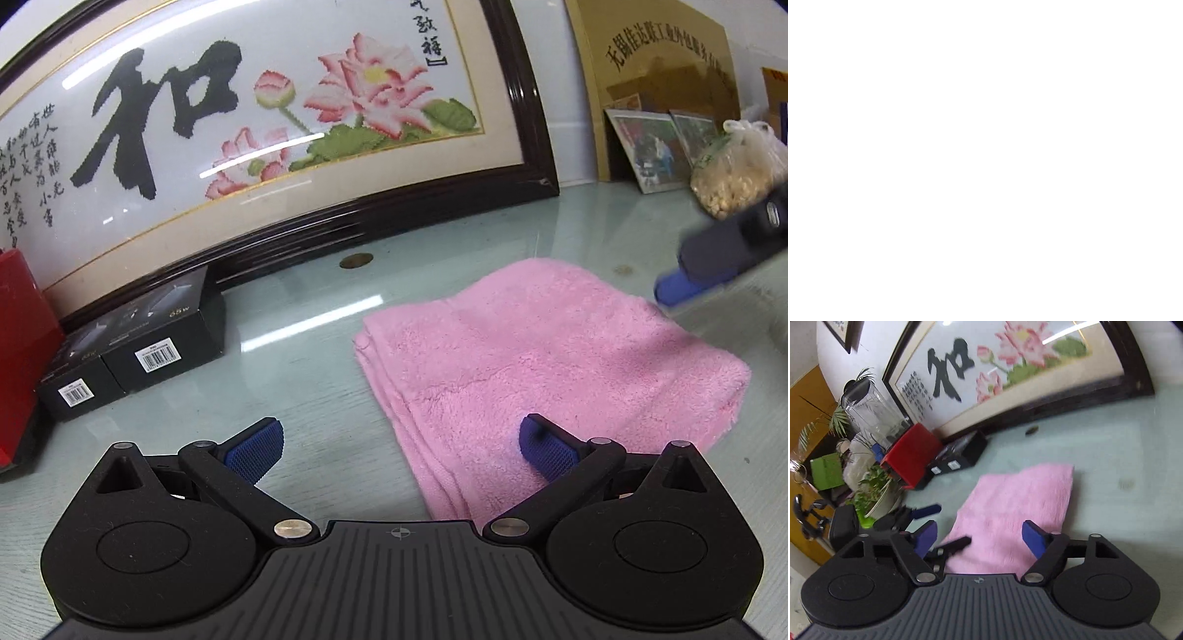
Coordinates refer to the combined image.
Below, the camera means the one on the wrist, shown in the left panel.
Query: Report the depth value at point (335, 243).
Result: 15.3 inches
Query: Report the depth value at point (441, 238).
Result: 15.0 inches
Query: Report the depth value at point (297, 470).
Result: 7.0 inches
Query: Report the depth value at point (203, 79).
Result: 11.2 inches
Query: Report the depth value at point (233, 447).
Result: 4.0 inches
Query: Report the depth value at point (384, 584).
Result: 1.8 inches
